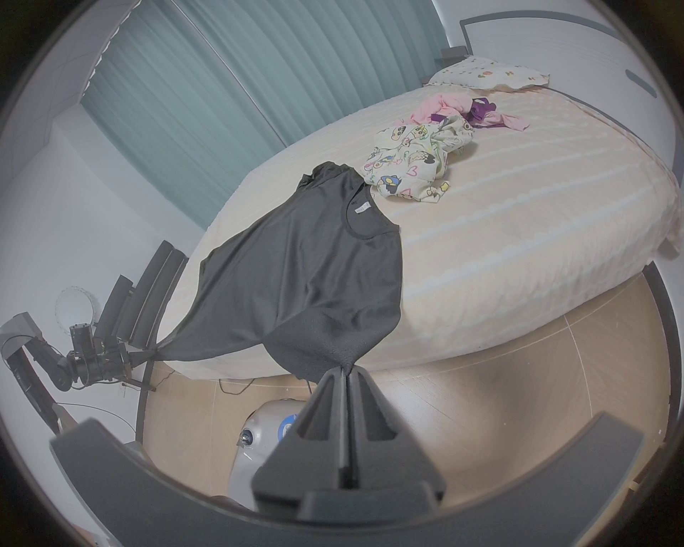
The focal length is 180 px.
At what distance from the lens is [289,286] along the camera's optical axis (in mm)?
316

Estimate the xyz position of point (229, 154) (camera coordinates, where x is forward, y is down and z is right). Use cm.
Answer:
(148.0, -120.4, -113.2)

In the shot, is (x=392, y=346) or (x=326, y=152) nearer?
(x=392, y=346)

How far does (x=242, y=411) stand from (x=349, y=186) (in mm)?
1020

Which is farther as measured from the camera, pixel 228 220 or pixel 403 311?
pixel 228 220

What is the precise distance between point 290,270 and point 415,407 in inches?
21.08

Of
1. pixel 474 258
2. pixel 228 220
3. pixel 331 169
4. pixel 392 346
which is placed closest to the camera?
pixel 474 258

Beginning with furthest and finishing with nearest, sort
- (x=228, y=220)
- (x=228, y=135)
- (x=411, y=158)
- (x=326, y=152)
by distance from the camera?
(x=228, y=135), (x=228, y=220), (x=326, y=152), (x=411, y=158)

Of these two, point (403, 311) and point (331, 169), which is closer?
point (403, 311)

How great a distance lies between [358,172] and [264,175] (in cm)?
78.7

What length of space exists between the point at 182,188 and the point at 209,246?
1865 mm

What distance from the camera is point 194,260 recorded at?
73.4cm

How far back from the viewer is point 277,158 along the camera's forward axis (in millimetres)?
1122

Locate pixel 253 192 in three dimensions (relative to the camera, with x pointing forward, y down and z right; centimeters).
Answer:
(83.2, -40.9, -44.6)

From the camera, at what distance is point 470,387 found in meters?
0.420

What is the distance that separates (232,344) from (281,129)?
178.6 cm

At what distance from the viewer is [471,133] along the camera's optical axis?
269 millimetres

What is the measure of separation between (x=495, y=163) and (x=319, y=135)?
104.3cm

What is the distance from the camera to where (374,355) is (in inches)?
10.79

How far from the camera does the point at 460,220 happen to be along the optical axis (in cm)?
23.9

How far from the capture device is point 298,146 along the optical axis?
1038mm

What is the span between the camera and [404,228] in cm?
28.0

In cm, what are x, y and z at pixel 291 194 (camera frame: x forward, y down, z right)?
(55.6, -25.4, -16.3)
